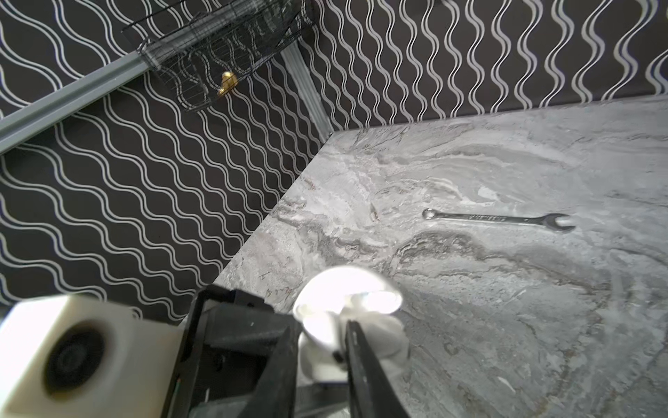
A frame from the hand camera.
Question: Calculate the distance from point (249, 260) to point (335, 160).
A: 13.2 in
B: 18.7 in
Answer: A

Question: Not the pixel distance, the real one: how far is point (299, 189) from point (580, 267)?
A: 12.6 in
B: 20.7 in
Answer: B

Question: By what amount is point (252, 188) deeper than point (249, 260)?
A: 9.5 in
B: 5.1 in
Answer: B

